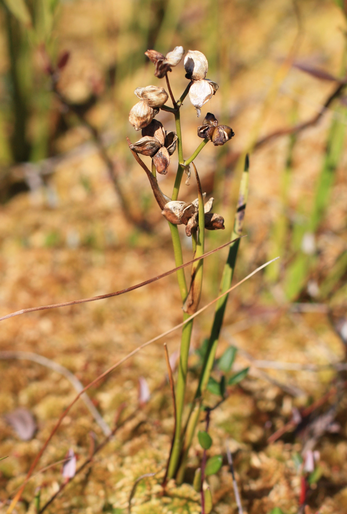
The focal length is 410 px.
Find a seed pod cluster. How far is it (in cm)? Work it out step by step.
Position in the image: (199, 79)
Edges: (194, 50), (199, 116)
Apparent span = √((199 - 194)² + (116 - 50)²) = 66 px
Physical span ≈ 1.6 cm
Distance from the camera = focal length · physical span / apparent span = 410 · 1.6 / 66 = 9.9 cm
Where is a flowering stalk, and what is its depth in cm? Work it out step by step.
Position in the image: (177, 207)
Edges: (177, 47), (180, 478)
Apparent span = √((180 - 177)² + (478 - 47)²) = 431 px
Physical span ≈ 11.1 cm
Distance from the camera = focal length · physical span / apparent span = 410 · 11.1 / 431 = 10.6 cm
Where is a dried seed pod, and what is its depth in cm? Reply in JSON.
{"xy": [165, 60], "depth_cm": 9.7}
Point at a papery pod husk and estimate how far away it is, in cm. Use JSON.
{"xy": [200, 94], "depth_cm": 9.9}
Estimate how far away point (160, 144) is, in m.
0.104
